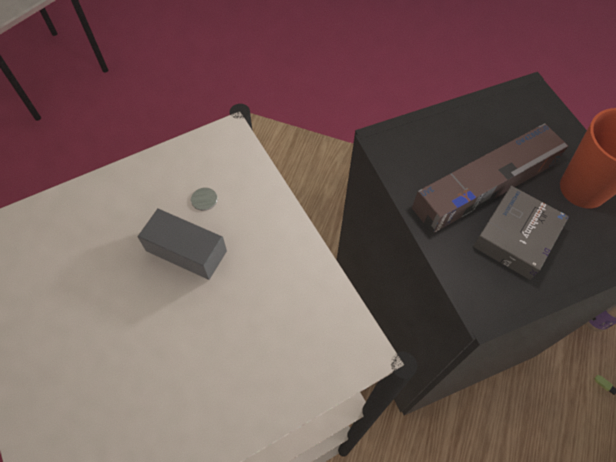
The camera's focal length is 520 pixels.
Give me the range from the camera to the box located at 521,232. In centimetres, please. About 58.8 cm
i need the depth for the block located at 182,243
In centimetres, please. About 40.5 cm
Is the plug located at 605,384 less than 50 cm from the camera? No
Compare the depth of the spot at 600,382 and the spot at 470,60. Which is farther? The spot at 470,60
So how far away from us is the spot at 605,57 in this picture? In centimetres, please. About 251.2 cm
